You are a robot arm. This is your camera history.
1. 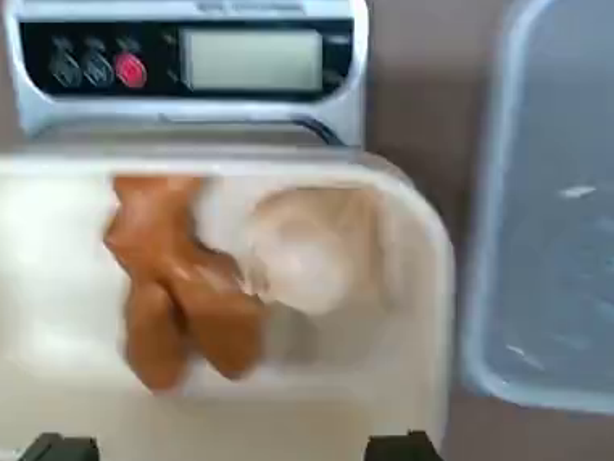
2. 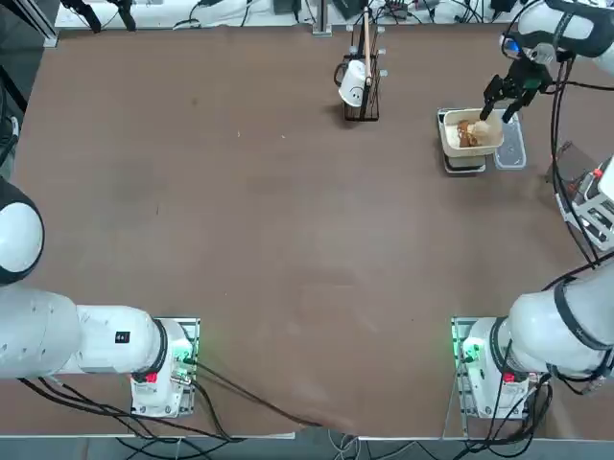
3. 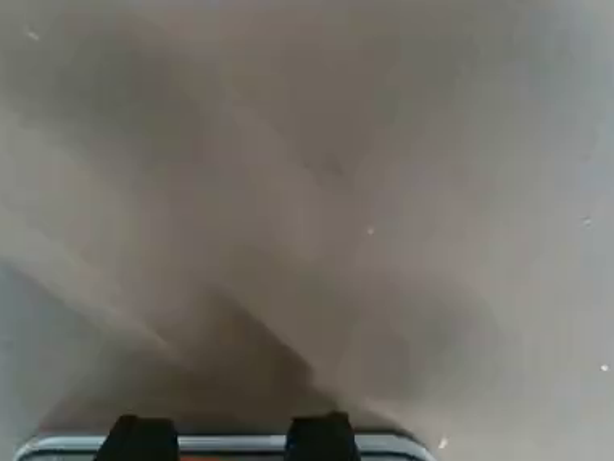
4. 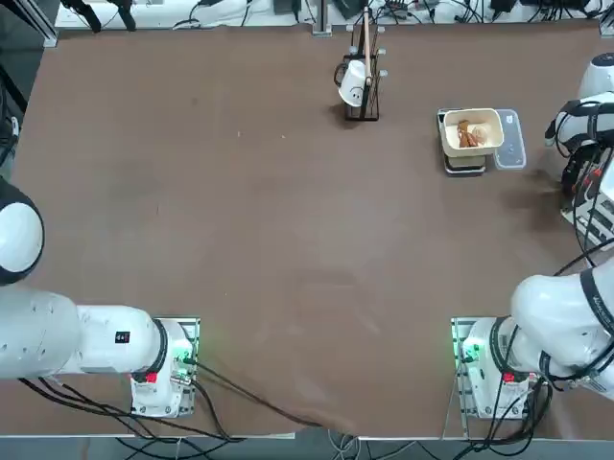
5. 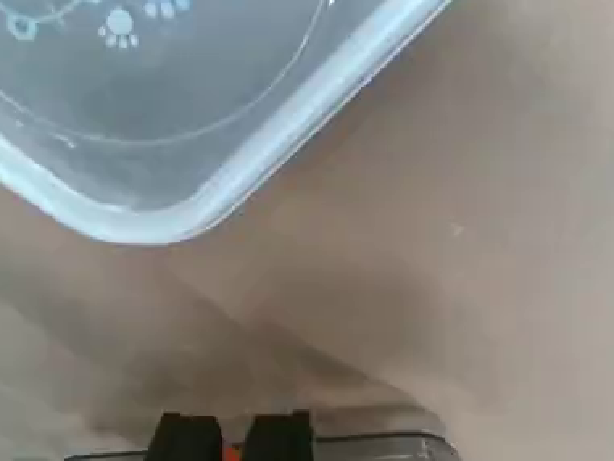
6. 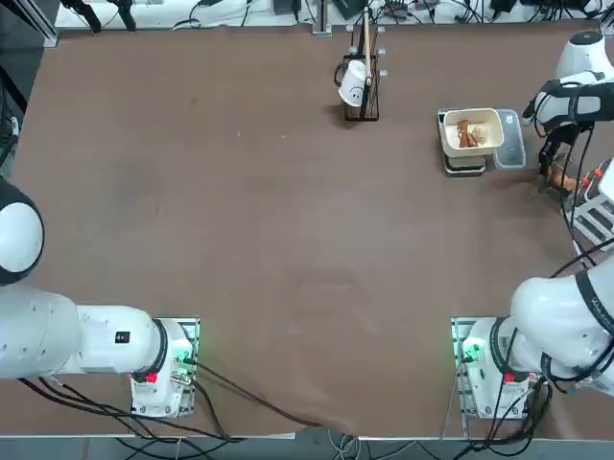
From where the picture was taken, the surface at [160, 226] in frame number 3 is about 145mm away.
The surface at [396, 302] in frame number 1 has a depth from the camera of 228mm.
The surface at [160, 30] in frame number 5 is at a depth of 133mm.
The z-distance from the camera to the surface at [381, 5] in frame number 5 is 131mm.
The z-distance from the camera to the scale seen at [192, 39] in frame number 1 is 246mm.
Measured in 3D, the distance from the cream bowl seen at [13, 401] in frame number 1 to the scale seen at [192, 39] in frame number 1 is 166mm.
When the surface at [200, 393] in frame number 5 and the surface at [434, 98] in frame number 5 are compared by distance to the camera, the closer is the surface at [434, 98] in frame number 5.
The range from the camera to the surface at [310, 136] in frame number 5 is 147mm.
